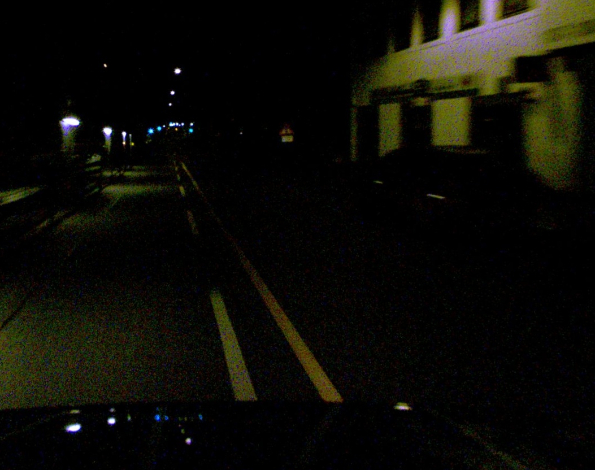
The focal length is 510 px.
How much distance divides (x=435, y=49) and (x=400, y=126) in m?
3.27

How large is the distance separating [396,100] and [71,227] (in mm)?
13315

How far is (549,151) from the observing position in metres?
12.5

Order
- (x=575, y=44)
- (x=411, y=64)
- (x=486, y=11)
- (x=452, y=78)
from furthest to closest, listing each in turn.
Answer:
(x=411, y=64), (x=452, y=78), (x=486, y=11), (x=575, y=44)

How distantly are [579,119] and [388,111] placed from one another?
880 centimetres

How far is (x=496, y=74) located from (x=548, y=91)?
6.11 feet

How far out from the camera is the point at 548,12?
11221 millimetres

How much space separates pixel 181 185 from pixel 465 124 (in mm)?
9265

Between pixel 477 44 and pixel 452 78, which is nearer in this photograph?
pixel 477 44

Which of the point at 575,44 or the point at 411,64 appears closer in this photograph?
the point at 575,44

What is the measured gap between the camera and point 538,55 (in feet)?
40.7

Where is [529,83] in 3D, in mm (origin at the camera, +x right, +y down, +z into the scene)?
(4695, -3294, 12079)

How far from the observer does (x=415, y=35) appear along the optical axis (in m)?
17.5

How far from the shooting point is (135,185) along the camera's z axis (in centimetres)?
1821

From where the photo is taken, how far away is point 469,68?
14.8 m

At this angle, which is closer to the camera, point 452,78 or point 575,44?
point 575,44

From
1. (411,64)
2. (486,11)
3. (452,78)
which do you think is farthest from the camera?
(411,64)

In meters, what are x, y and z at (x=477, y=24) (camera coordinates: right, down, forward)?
(4.87, -5.99, 15.43)

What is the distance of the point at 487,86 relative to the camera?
14216 mm

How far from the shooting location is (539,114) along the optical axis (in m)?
12.6

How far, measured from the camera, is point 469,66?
48.6ft

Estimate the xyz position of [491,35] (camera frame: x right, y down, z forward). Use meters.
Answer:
(4.65, -5.03, 13.81)

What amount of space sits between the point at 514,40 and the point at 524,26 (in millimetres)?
424
